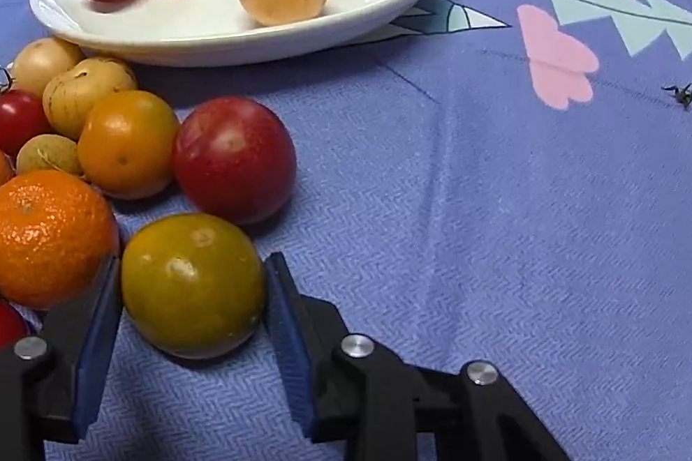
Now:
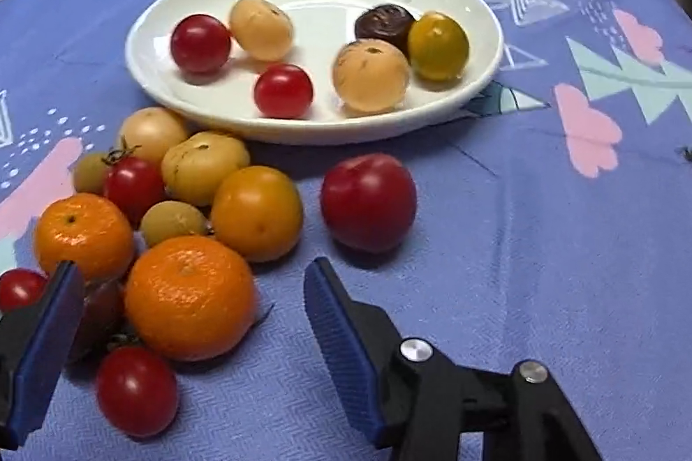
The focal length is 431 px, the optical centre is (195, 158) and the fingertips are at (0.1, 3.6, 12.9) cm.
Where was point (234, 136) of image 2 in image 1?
[121, 61]
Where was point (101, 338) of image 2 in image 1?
out of view
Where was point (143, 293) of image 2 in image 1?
out of view
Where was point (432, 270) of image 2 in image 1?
[341, 213]
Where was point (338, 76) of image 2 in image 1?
out of view
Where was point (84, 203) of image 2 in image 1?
out of view
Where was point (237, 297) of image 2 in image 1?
[81, 237]
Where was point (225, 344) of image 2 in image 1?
[71, 290]
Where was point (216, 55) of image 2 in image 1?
out of view
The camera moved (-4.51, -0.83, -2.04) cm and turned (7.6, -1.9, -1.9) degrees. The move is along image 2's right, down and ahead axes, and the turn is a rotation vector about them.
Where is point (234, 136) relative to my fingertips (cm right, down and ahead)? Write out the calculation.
In image 1: (121, 61)
Lens distortion: small
Corrected for the turn = (121, 61) rotated by (-7.6, 1.9, 1.9) degrees = (139, 118)
Disparity in x = 139 - 234 = -95 px
Pixels from centre = 139 - 195 = -56 px
Depth = (focal length * move right - pixels from centre * move ahead) / disparity = (431 * (-4.51) - (-56) * (-2.04)) / (-95) = (-1943.81 - 114.24) / (-95) = -2058.05 / (-95) = 21.7 cm
Right of the camera = (x - centre x) * depth / focal length = (234 - 195) * 21.7 / 431 = 2.0 cm
Down from the camera = (y - centre y) * depth / focal length = (136 - 158) * 21.7 / 431 = -1.1 cm
Offset = (right, down, depth) - fingertips = (2.0, -1.1, 21.7) - (0.1, 3.6, 12.9) = (1.9, -4.7, 8.8) cm
Between the fingers? no
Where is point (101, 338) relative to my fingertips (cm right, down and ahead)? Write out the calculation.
In image 1: out of view, so can't triangulate
Depth ≈ 14.2 cm
Right of the camera ≈ -3.4 cm
Down from the camera ≈ 6.5 cm
Offset = (right, down, depth) - fingertips = (-3.4, 6.5, 14.2) - (0.1, 3.6, 12.9) = (-3.5, 2.9, 1.3) cm
Between the fingers? no
